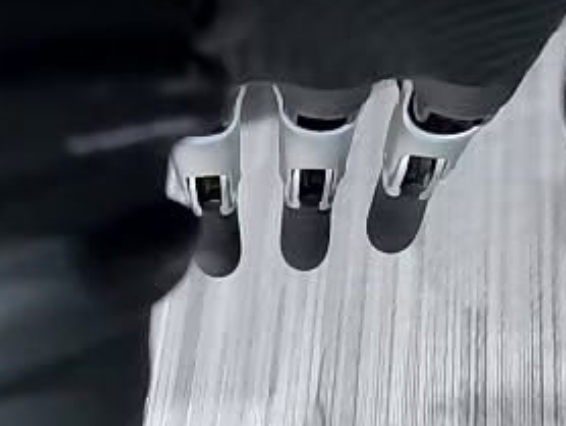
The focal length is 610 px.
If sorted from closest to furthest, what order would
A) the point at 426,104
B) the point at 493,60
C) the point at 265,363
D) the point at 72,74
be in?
the point at 72,74
the point at 493,60
the point at 426,104
the point at 265,363

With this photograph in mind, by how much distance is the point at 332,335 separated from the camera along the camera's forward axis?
67.0 centimetres

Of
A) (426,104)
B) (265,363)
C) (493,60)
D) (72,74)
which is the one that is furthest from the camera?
(265,363)

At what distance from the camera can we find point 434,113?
11.9 cm

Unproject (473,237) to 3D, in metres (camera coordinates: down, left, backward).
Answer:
(0.027, -0.194, -0.636)

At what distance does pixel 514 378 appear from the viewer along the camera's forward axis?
56.1cm

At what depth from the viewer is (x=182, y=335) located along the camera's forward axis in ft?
2.565

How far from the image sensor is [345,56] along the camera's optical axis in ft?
0.260

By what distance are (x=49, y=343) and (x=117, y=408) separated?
0.48 inches

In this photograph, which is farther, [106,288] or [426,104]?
[426,104]

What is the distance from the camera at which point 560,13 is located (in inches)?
3.33

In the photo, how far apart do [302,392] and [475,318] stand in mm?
201

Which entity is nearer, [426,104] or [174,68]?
[174,68]

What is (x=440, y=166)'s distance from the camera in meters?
0.146

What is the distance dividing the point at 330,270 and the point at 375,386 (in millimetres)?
146

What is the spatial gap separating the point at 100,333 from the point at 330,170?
99 mm

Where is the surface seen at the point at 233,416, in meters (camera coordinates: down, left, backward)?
(0.238, 0.059, -0.691)

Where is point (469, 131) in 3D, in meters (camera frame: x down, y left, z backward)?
(-0.017, -0.039, -0.133)

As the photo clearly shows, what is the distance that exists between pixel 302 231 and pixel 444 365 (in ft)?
1.568

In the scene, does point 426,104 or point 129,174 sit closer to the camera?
point 129,174

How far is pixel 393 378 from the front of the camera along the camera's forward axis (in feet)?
2.019

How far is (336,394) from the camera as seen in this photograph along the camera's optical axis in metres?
0.637

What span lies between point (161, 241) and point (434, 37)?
0.138ft
